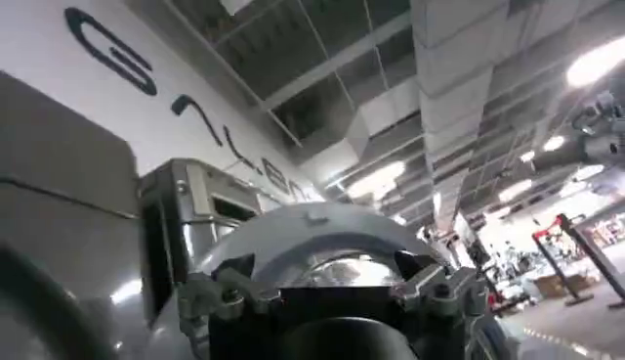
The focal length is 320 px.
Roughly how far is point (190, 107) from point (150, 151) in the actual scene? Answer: 3.1 feet
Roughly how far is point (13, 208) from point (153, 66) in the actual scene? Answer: 8.6 feet
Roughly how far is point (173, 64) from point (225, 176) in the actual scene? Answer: 8.9 feet
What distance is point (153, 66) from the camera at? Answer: 8.4 feet
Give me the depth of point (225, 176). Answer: 2.2 feet
